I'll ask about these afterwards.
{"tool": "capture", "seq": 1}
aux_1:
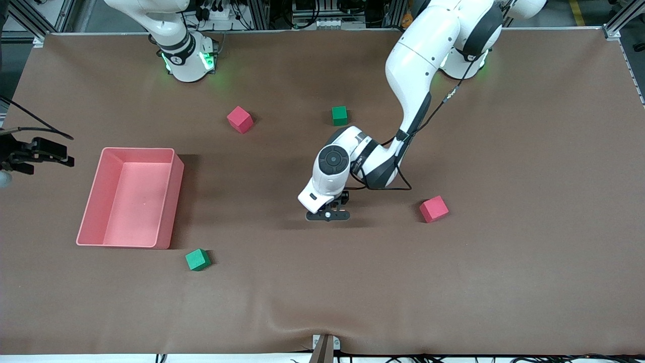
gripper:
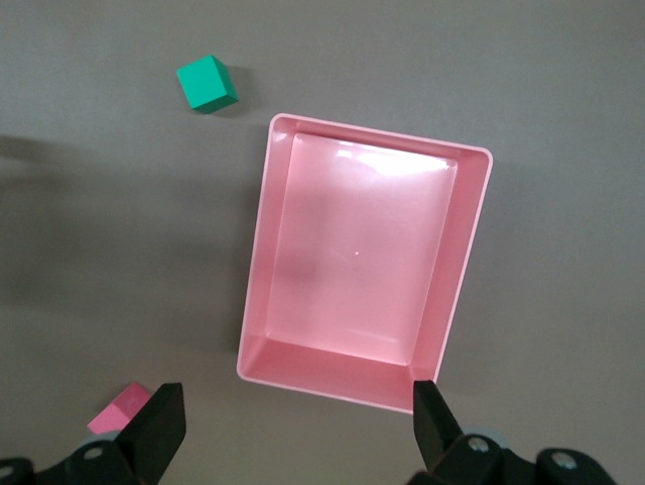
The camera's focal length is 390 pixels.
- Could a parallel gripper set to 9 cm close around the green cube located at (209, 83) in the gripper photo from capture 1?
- Yes.
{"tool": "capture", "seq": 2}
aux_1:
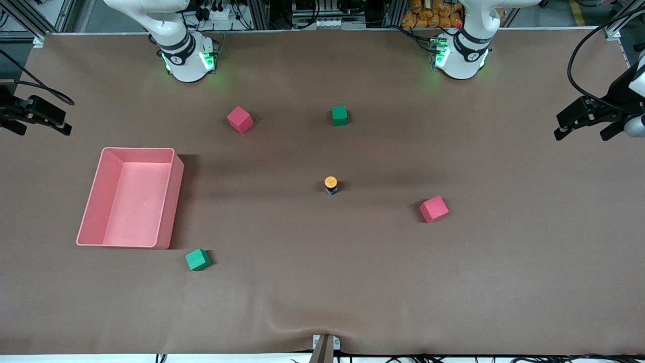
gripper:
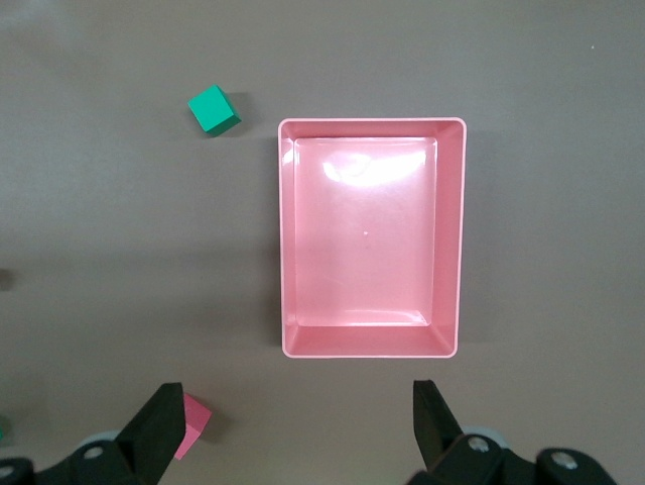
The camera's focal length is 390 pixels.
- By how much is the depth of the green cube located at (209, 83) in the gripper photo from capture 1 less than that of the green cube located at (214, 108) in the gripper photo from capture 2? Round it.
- 8 cm.
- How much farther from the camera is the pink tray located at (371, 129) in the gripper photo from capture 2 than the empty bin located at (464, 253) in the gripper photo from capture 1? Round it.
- 11 cm.
